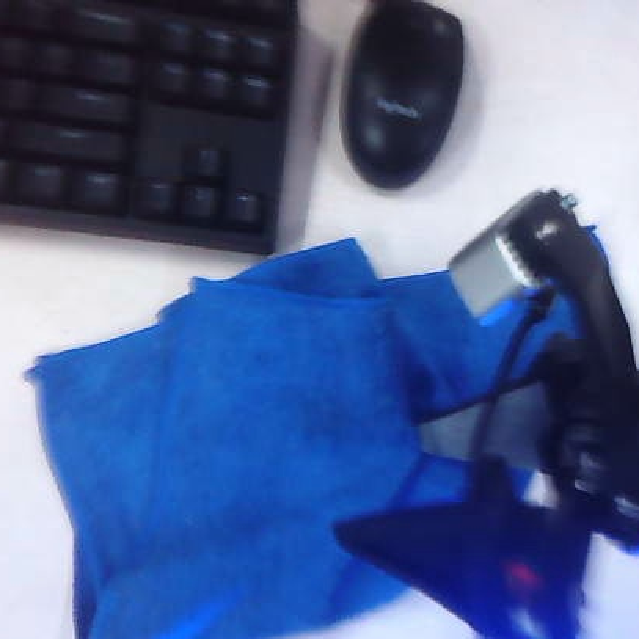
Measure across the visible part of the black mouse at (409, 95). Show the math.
Actual span ≈ 6.0 cm
Edges: (343, 86), (458, 103)
Apparent span = √((458 - 343)² + (103 - 86)²) = 116 px
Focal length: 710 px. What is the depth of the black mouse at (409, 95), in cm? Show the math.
Depth = focal length · actual span / apparent span = 710 · 6.0 / 116 = 36.7 cm
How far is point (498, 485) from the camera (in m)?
0.236
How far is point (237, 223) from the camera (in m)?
0.342
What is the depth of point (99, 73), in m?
0.335
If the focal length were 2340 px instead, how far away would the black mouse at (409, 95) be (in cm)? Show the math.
Depth = focal length · actual span / apparent span = 2340 · 6.0 / 116 = 121.0 cm
